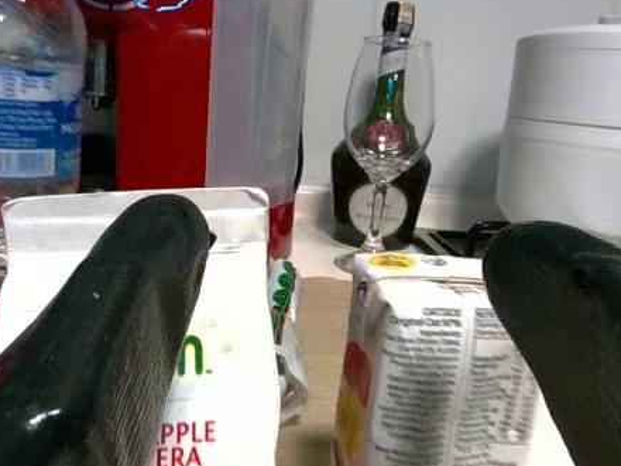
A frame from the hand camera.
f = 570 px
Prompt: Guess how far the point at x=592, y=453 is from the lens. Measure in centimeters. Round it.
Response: 7

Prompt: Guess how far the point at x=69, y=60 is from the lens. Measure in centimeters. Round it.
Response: 23

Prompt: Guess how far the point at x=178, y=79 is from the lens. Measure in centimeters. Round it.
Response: 38

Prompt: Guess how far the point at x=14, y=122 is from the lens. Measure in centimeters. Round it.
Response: 21

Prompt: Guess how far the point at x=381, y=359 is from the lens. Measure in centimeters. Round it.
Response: 13

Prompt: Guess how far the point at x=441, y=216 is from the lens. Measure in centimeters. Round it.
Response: 61

